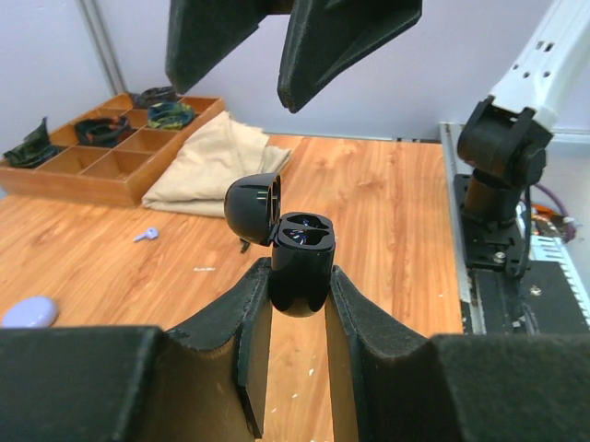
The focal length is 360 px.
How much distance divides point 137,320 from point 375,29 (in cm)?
36.2

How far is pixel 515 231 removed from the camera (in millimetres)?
448

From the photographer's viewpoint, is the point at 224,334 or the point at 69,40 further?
the point at 69,40

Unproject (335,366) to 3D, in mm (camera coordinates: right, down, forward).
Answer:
(9, 37, 94)

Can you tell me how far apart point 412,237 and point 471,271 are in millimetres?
83

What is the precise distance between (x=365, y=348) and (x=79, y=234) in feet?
1.801

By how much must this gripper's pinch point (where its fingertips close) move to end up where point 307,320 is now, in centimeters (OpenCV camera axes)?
(0.8, 8.1, 22.3)

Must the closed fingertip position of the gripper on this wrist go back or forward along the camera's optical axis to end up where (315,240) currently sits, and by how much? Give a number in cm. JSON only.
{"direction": "back", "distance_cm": 2.7}

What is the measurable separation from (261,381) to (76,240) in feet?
1.607

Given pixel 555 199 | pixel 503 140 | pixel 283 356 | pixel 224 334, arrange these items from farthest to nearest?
pixel 555 199 > pixel 503 140 > pixel 283 356 > pixel 224 334

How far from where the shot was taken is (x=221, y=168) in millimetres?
573

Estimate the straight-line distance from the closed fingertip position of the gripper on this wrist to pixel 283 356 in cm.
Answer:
22.1

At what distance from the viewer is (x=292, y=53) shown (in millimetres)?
124

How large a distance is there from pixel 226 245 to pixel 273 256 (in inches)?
14.40

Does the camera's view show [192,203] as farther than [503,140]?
Yes

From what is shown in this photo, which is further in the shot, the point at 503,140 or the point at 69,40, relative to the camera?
the point at 69,40

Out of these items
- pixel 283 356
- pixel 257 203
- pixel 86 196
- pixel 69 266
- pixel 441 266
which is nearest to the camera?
pixel 257 203

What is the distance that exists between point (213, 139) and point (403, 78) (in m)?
0.383

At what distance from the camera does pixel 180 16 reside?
0.494 feet

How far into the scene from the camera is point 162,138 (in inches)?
25.94

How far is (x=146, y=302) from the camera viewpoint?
40.3 centimetres

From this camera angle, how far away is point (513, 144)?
14.51 inches

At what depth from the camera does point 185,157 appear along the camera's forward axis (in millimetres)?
610

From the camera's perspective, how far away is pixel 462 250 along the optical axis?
0.440m

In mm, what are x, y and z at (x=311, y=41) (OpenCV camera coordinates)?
(4, -65, 127)

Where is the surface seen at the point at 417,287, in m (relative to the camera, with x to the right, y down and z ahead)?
(0.129, 0.071, 0.399)

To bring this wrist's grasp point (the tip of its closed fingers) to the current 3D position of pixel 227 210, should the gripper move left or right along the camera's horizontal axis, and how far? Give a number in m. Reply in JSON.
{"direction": "left", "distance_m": 0.023}
